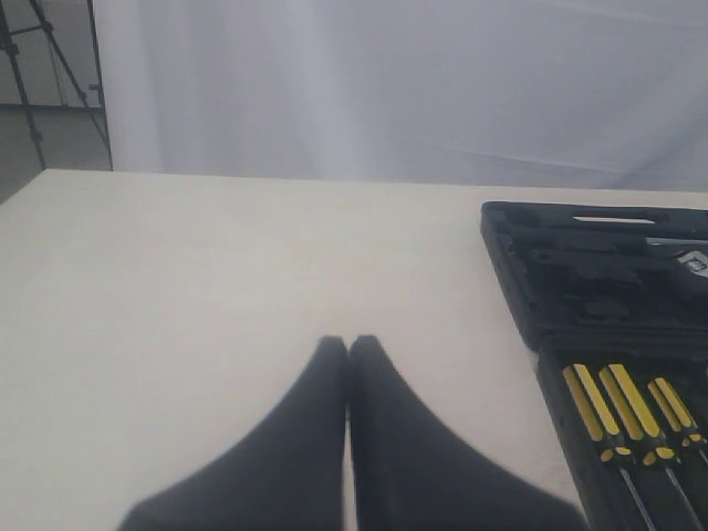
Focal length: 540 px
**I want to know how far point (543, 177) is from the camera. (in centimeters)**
110.6 cm

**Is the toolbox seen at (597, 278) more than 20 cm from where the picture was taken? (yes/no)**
yes

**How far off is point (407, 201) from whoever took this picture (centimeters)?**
64.0 cm

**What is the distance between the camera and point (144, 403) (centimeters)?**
35.7 cm

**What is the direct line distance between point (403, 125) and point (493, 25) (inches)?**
9.0 in

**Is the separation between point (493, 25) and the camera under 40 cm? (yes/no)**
no

